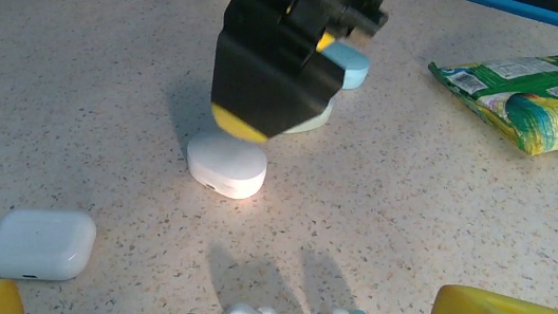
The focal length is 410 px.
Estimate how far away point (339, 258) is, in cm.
25.9
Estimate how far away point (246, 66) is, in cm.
18.7
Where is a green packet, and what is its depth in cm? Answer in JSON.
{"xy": [512, 93], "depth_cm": 35.4}
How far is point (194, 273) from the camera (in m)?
0.248
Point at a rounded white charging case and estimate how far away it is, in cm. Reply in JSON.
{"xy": [227, 164], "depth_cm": 27.9}
